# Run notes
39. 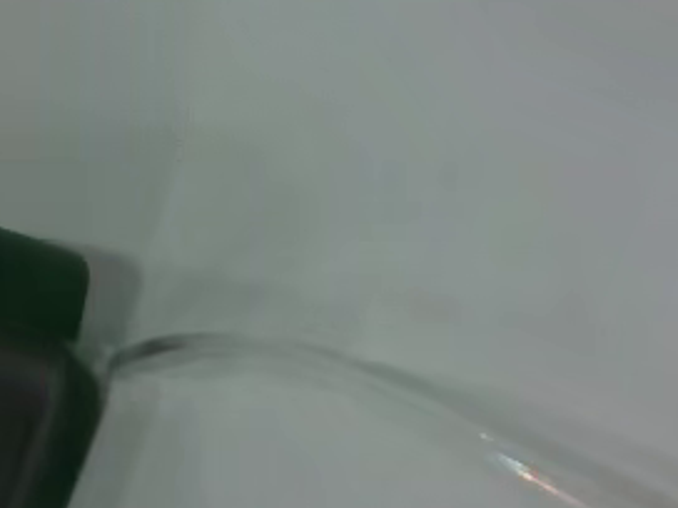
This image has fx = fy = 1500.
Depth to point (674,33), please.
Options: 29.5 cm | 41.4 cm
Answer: 29.5 cm
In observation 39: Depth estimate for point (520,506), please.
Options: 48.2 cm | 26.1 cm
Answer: 26.1 cm
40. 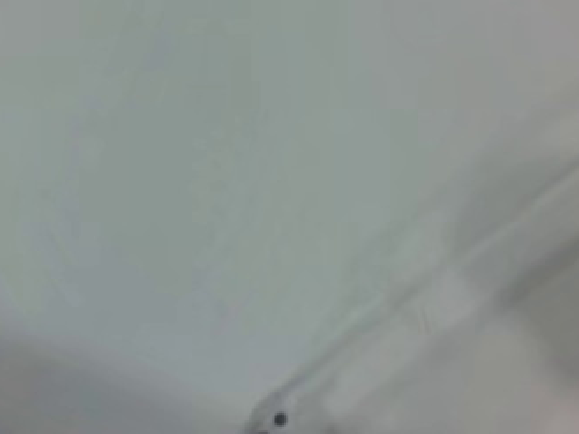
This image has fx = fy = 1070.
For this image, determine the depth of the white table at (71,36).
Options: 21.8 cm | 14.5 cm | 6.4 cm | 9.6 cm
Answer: 21.8 cm
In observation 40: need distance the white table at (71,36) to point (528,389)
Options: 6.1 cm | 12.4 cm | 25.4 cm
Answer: 12.4 cm
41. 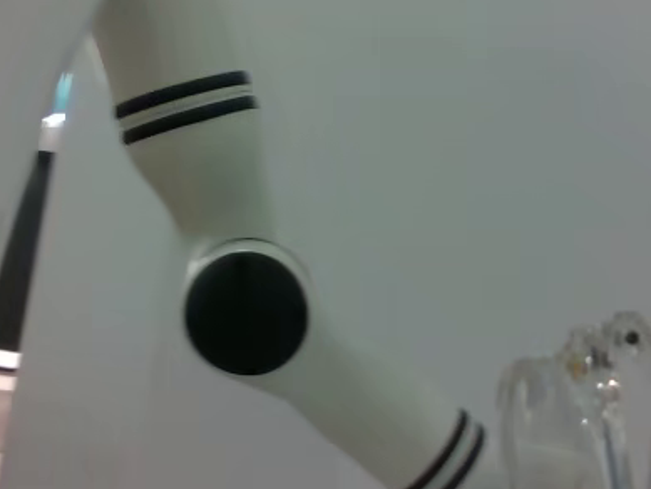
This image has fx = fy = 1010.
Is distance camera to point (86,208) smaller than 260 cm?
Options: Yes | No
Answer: Yes
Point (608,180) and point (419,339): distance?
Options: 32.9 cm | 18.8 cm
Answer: 18.8 cm
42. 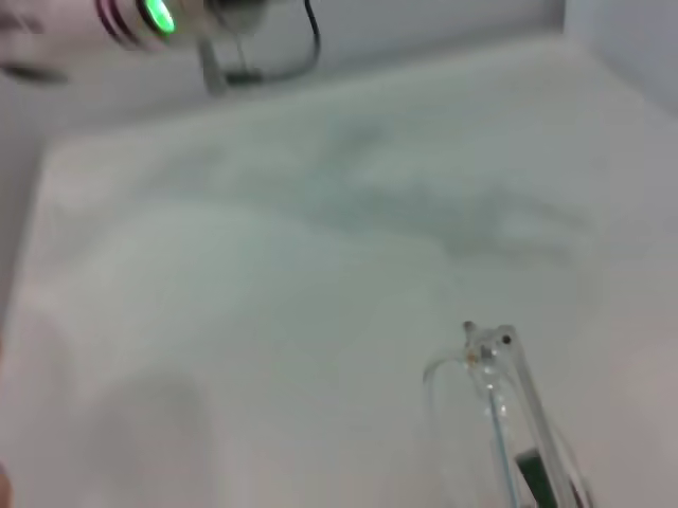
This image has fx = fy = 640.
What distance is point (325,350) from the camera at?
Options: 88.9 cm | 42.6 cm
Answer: 42.6 cm
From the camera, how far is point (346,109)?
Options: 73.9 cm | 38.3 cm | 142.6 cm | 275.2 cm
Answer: 73.9 cm
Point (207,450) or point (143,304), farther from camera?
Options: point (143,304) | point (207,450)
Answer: point (143,304)
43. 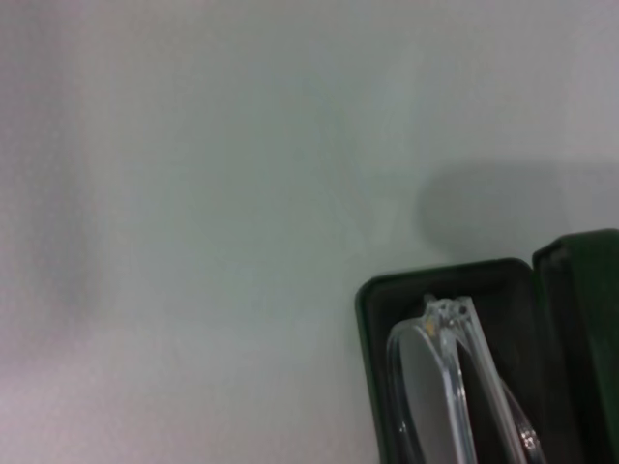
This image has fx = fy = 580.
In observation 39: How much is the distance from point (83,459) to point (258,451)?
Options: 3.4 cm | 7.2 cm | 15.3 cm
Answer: 3.4 cm
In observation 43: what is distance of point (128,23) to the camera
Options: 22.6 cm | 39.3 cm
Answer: 22.6 cm
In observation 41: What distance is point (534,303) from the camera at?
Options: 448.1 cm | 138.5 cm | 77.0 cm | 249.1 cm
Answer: 77.0 cm
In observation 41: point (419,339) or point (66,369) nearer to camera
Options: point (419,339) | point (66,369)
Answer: point (419,339)
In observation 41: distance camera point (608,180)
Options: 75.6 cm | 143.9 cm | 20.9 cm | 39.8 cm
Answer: 75.6 cm
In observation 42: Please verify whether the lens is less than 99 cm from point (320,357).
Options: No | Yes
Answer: Yes
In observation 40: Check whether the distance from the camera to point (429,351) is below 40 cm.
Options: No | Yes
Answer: Yes
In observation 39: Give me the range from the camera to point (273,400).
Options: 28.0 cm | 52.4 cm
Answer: 28.0 cm
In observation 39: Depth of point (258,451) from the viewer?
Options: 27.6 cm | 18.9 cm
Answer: 27.6 cm
